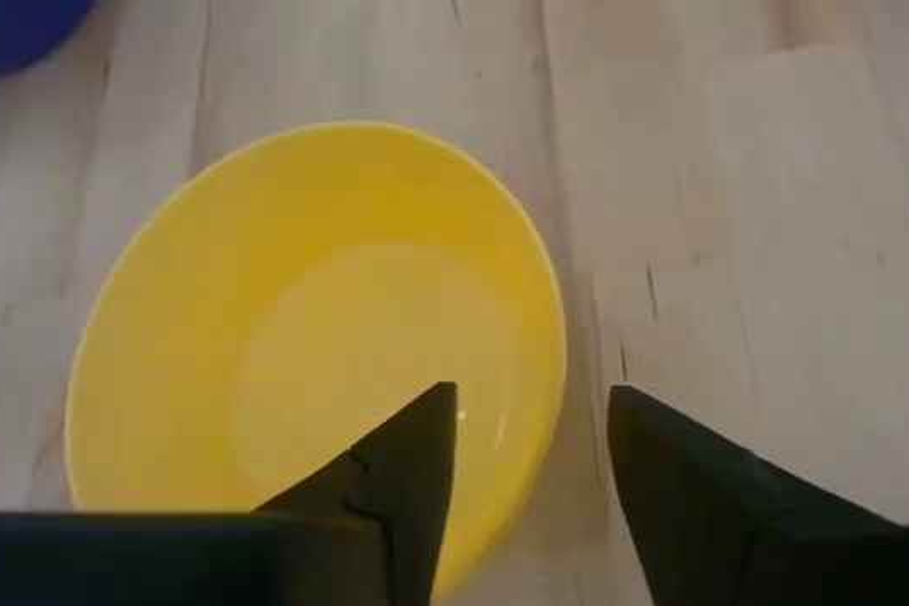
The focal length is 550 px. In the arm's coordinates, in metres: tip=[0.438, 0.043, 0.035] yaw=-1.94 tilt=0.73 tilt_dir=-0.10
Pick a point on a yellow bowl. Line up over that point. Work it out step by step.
Yellow bowl: at (308, 324)
Going straight down, the gripper lands at: (569, 432)
Gap right in the image ≈ -0.076 m
Gap up in the image ≈ 0.033 m
Image right, in the arm's axes = (cos(yaw), sin(yaw)) = (cos(-1.94), sin(-1.94)) = (-0.361, -0.933)
Image up, in the arm's axes = (-sin(yaw), cos(yaw)) = (0.933, -0.361)
Move = gap right × image right + gap up × image up = -0.076 × (-0.361, -0.933) + 0.033 × (0.933, -0.361) = (0.058, 0.059) m
Goal = tip + move = (0.438, 0.043) + (0.058, 0.059) = (0.496, 0.102) m
Length of the move = √(0.058² + 0.059²) = 0.083 m
Already lined up (within 0.02 m)? 0.083 ≥ 0.02, so no
